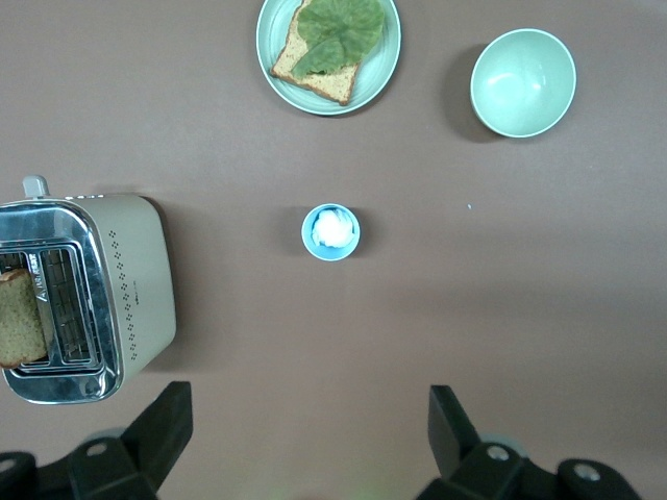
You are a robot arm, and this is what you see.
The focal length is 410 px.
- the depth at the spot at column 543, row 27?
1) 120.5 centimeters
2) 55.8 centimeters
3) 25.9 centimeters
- 2
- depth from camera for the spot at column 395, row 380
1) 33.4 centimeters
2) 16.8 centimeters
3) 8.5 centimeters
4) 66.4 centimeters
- 4
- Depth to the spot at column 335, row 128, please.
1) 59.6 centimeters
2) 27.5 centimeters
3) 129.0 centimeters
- 1
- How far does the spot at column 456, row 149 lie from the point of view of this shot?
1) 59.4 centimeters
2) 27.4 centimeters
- 1
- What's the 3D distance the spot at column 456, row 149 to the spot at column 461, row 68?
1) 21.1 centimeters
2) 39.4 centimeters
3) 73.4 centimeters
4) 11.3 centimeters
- 4
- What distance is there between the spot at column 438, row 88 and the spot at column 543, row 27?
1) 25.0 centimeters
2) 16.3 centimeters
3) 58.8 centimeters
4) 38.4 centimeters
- 2
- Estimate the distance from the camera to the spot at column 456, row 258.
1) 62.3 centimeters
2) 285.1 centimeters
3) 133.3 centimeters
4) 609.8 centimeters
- 1
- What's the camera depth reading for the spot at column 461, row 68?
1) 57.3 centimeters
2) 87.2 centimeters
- 1
